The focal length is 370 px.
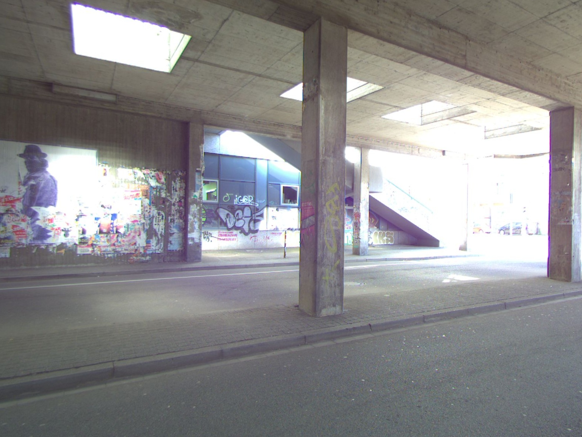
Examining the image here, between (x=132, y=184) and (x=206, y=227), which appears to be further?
(x=206, y=227)

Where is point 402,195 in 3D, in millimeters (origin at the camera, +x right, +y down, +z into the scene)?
(5924, -1175, 19328)

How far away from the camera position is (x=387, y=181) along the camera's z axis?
1885cm

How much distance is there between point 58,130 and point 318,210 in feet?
30.5

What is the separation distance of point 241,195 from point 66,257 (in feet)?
24.9

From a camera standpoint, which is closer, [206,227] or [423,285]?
[423,285]

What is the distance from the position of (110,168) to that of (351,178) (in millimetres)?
9278

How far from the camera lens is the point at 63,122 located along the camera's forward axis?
11076mm

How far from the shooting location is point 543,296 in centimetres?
692

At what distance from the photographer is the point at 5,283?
28.1 feet

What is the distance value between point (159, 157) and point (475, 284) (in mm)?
9837

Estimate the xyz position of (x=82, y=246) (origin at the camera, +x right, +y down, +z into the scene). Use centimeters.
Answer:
(-604, 76, 1132)

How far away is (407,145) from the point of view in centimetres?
1710

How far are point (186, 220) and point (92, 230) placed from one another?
2.67 meters

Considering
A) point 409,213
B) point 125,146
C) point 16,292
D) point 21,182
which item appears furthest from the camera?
point 409,213

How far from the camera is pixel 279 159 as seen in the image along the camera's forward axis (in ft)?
59.6

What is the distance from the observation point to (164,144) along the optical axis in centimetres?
1232

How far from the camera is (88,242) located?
11.4 metres

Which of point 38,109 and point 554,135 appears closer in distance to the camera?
point 554,135

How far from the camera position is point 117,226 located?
38.5 feet

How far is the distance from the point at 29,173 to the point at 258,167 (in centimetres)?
893

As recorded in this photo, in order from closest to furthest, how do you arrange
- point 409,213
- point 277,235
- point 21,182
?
point 21,182 < point 277,235 < point 409,213

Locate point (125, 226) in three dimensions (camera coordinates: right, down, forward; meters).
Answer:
(-5.03, 0.24, 11.79)
